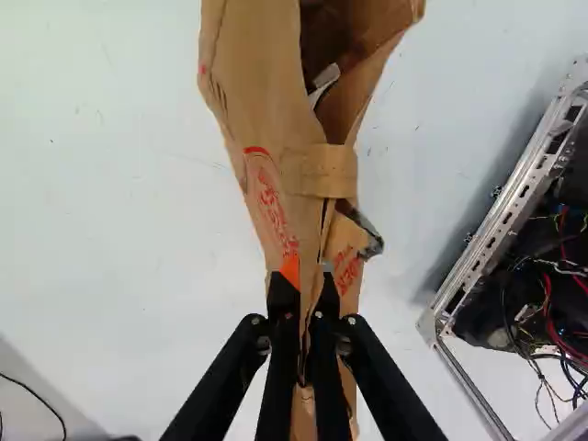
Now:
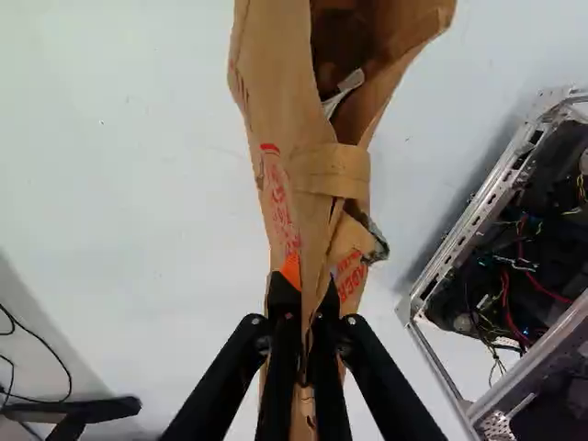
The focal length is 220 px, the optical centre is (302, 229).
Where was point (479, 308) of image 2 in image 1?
[517, 320]
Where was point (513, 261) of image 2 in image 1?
[555, 264]
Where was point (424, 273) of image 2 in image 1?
[447, 282]
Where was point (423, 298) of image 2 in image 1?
[449, 311]
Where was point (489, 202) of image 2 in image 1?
[521, 195]
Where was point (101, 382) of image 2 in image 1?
[97, 425]
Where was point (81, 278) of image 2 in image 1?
[55, 320]
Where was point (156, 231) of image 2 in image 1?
[132, 261]
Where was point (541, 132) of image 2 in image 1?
[579, 108]
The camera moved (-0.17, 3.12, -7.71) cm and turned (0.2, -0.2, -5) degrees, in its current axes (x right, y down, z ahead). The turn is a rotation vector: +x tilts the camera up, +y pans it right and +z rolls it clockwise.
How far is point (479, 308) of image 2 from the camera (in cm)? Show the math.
Same point in image 1: (517, 320)
Lens distortion: too large to triangulate
Depth by eye ≈ 45.6 cm
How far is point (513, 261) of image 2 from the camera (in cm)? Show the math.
Same point in image 1: (555, 264)
Lens distortion: too large to triangulate
Depth by eye ≈ 42.1 cm
